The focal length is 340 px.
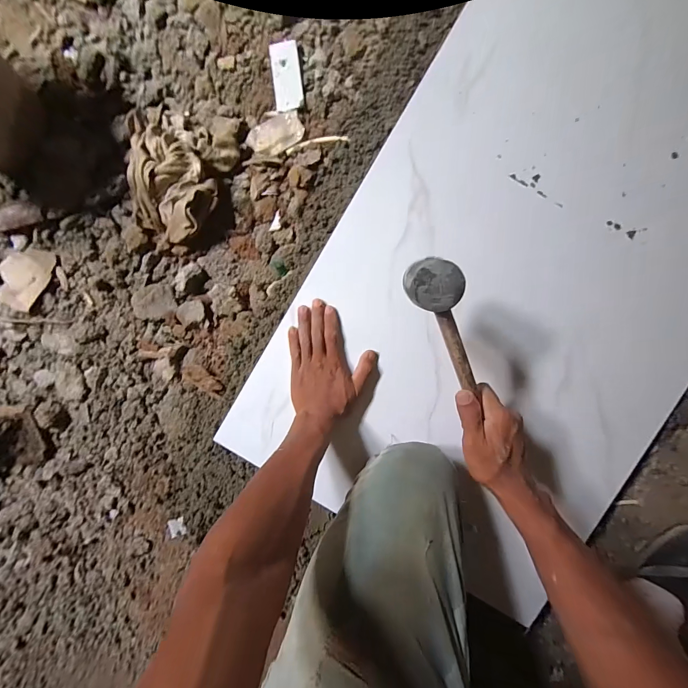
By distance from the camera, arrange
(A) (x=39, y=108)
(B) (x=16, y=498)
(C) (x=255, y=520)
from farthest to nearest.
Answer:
(B) (x=16, y=498), (A) (x=39, y=108), (C) (x=255, y=520)

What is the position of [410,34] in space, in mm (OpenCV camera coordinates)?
(106, -496, 534)

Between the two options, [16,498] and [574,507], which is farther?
[16,498]

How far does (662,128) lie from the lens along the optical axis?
1.618ft

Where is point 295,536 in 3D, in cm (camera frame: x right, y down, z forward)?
(-5.0, 19.4, 34.0)

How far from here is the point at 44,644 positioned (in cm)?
62.4

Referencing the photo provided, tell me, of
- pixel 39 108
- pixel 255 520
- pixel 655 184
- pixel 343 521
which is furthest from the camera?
pixel 39 108

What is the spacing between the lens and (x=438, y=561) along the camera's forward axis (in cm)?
39.1

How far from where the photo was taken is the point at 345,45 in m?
0.557

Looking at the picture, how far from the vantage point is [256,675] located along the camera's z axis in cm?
22.5

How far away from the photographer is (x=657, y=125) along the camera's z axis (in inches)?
19.44

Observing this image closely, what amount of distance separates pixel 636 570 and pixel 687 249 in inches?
20.83

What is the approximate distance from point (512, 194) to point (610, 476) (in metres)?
0.469

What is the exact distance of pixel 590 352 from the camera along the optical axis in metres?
0.521

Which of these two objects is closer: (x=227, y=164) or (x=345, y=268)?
(x=345, y=268)

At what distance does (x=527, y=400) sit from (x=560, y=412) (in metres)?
0.054

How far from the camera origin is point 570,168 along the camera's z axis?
1.668ft

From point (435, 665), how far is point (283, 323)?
0.451m

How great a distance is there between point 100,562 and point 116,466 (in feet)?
0.617

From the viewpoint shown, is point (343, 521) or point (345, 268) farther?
point (345, 268)

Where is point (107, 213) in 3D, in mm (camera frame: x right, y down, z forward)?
(-415, -229, 584)

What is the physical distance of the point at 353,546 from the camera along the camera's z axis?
1.288ft

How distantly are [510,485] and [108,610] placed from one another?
75.3 cm
